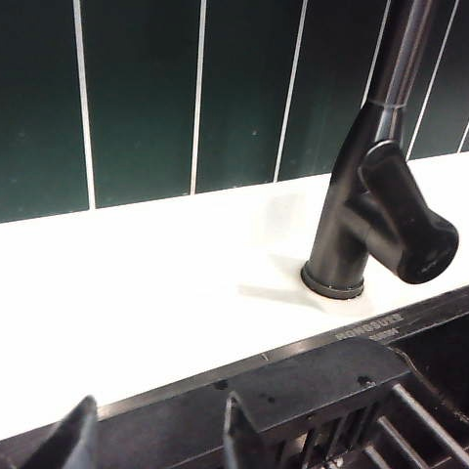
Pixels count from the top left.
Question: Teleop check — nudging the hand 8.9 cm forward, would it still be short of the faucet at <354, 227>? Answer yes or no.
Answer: yes

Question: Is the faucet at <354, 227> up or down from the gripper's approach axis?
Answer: down

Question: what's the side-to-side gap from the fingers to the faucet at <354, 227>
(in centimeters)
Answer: 10.6 to the right

